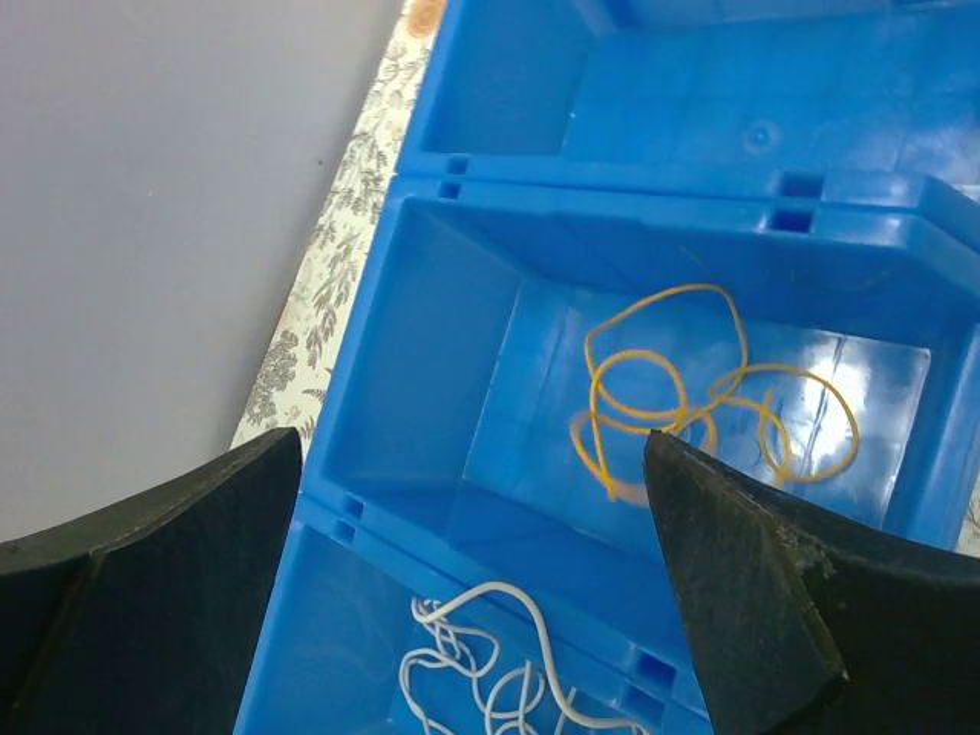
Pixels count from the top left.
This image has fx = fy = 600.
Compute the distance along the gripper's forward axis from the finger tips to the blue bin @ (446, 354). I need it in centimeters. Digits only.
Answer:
12.8
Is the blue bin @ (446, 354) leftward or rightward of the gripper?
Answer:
left
